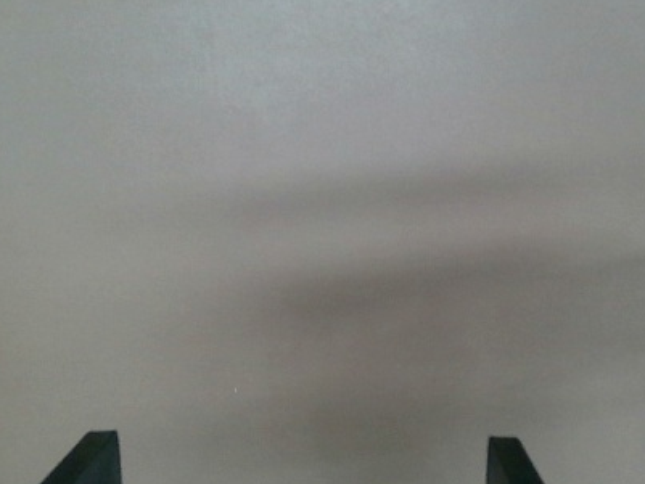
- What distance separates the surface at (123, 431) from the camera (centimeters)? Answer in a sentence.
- In camera coordinates, the surface at (123, 431) has a depth of 58.6 cm.
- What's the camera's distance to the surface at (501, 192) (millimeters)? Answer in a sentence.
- The range from the camera to the surface at (501, 192) is 520 mm.
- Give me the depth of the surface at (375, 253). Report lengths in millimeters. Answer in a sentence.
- Relative to the camera, the surface at (375, 253) sits at a depth of 537 mm.
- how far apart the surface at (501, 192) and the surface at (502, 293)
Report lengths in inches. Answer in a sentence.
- distance from the surface at (501, 192) to the surface at (502, 293) is roughly 3.5 in
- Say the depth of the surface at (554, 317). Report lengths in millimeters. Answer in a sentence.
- The depth of the surface at (554, 317) is 545 mm.
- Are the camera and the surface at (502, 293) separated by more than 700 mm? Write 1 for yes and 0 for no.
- 0
